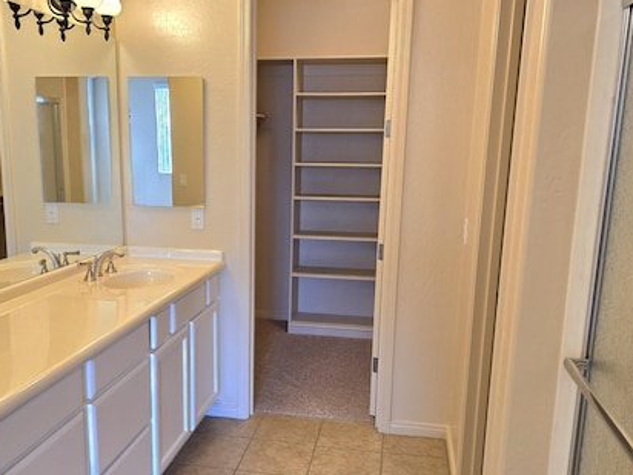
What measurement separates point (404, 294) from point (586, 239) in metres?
1.69

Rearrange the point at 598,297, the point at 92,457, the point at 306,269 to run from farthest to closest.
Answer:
1. the point at 306,269
2. the point at 92,457
3. the point at 598,297

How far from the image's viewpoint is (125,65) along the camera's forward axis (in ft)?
10.6

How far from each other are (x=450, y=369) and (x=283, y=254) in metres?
2.22

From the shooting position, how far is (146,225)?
130 inches

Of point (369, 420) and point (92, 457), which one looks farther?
point (369, 420)

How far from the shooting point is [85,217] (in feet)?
9.83

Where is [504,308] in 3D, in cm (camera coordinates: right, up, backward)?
(49, -19, -170)

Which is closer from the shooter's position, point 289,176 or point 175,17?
point 175,17

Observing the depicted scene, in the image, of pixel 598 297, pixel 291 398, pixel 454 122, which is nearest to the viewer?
pixel 598 297

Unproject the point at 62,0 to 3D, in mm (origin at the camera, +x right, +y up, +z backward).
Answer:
(-1094, 1014, -2721)

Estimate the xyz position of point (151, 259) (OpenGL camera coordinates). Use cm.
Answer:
(-86, -11, -324)

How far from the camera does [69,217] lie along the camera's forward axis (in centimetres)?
286

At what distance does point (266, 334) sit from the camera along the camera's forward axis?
4.90 metres

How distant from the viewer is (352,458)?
2993 mm

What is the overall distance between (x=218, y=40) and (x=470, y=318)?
1784mm

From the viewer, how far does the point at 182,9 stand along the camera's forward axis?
124 inches

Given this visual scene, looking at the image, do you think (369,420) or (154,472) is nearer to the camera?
(154,472)

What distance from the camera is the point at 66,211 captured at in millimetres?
2837

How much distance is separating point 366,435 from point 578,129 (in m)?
2.16

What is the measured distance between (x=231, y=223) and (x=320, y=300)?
2037 mm

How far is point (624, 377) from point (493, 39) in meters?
1.41

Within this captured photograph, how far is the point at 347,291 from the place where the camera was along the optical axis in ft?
16.8
